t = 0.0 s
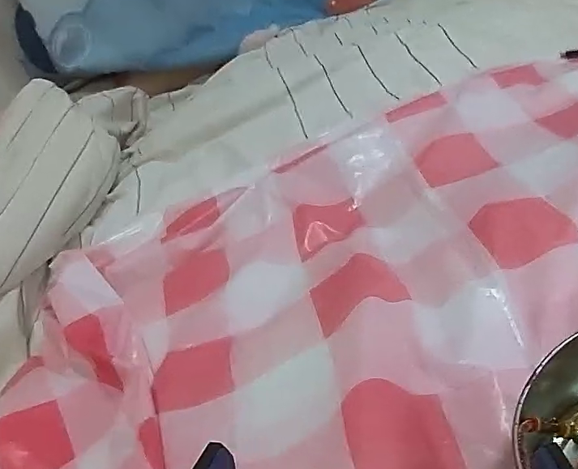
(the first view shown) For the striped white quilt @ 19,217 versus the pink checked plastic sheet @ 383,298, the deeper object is the striped white quilt.
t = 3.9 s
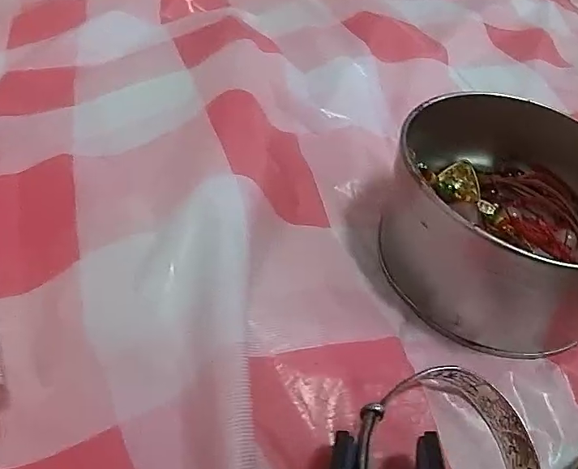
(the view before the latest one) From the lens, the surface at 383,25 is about 28.3 inches away.
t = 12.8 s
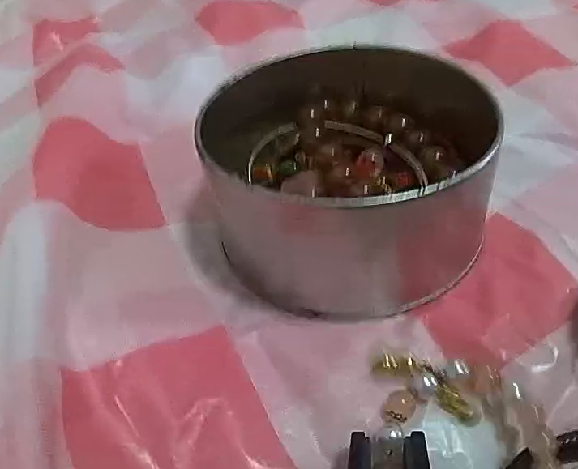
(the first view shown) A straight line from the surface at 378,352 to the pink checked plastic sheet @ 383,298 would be 1.6 inches long.
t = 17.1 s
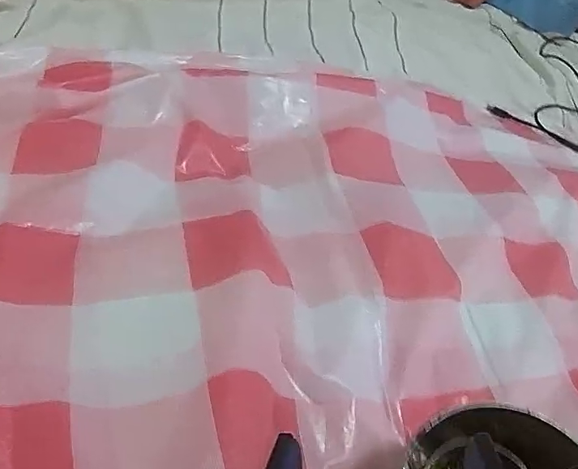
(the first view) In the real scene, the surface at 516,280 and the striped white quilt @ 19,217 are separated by 21.1 inches, point to point.
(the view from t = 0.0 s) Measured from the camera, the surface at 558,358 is 6.1 inches away.
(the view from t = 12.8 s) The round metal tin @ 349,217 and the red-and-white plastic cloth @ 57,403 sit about 3.5 inches from each other.
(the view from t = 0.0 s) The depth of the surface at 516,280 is 9.2 inches.
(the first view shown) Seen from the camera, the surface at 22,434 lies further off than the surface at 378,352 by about 2.5 inches.
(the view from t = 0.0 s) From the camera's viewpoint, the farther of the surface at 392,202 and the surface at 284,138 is the surface at 284,138.
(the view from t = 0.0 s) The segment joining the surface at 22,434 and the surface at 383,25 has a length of 27.7 inches.
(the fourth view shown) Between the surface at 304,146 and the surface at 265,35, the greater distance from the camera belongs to the surface at 265,35.
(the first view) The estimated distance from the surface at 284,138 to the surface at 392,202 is 10.3 inches.
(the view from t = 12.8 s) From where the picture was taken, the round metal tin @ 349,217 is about 4.8 inches away.
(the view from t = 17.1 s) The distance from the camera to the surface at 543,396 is 9.1 inches.
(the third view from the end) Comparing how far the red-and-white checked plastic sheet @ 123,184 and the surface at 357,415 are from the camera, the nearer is the surface at 357,415.
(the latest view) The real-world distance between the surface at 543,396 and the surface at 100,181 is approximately 10.9 inches.
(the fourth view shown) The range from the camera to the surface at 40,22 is 18.3 inches.
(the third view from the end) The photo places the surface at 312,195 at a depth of 7.8 inches.
